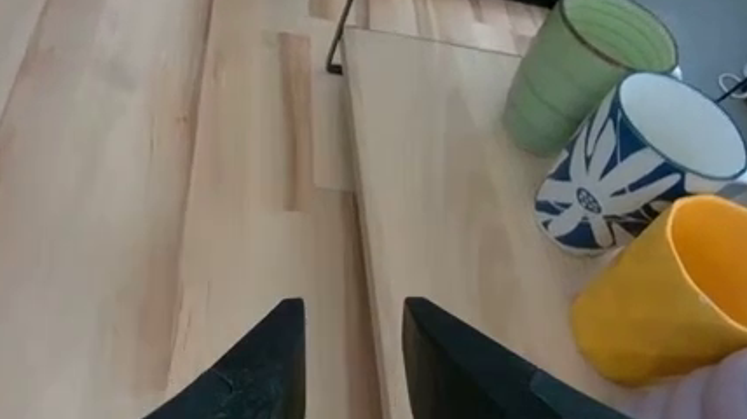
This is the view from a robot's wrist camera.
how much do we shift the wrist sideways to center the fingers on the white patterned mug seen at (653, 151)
184 millimetres to the right to line up with the white patterned mug seen at (653, 151).
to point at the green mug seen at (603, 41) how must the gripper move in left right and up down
About 192 millimetres to the right and 36 millimetres up.
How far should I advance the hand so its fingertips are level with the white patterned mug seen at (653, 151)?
Around 216 millimetres forward.
